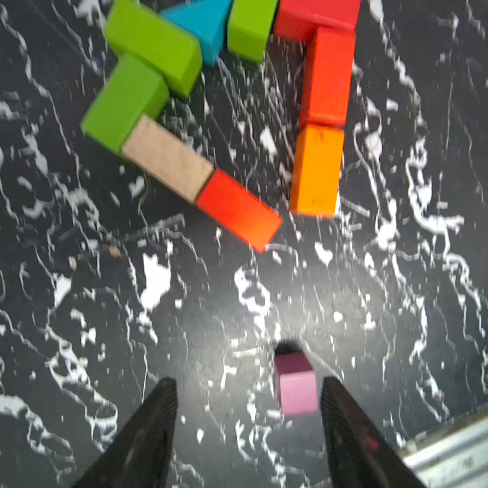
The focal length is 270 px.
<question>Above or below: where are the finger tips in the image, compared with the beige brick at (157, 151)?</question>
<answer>Below</answer>
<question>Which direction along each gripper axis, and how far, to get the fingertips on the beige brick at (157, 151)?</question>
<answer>Left 6.5 cm, up 5.3 cm, forward 13.4 cm</answer>
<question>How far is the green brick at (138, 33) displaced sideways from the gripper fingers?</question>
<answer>Left 7.6 cm</answer>
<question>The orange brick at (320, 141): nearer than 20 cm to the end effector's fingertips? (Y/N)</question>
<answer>Y</answer>
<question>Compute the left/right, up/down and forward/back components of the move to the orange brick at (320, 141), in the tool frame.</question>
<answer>Right 5.0 cm, up 5.8 cm, forward 14.6 cm</answer>
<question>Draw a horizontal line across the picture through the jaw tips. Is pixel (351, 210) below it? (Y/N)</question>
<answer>N</answer>
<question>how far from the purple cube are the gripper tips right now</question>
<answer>12.7 cm</answer>
